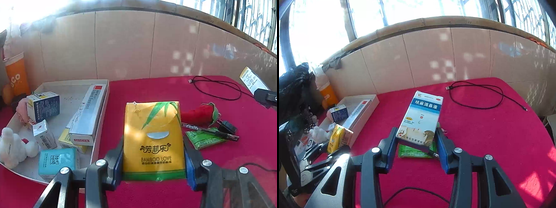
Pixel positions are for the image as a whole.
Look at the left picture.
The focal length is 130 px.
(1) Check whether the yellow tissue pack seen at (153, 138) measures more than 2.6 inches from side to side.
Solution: No
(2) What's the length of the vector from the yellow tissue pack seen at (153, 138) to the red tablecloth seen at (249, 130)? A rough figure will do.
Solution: Measured point to point, the yellow tissue pack seen at (153, 138) and the red tablecloth seen at (249, 130) are 13 inches apart.
